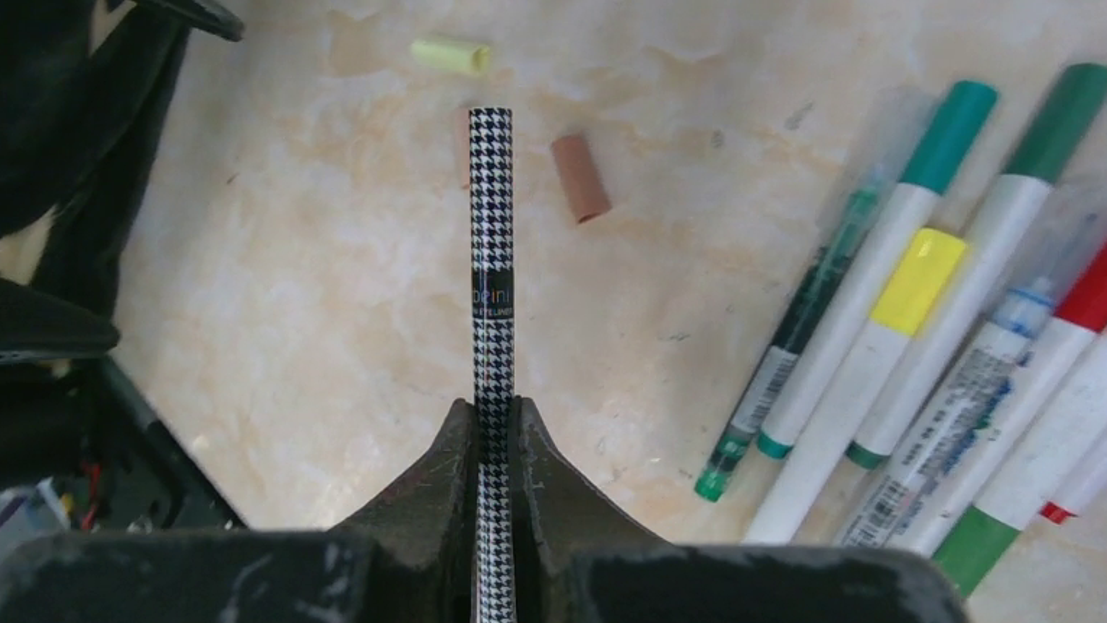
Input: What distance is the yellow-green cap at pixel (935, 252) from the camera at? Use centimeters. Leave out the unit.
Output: 17.5
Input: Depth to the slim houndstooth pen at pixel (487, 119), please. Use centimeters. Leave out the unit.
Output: 13.3
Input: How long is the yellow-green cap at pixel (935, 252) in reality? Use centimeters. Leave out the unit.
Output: 3.0
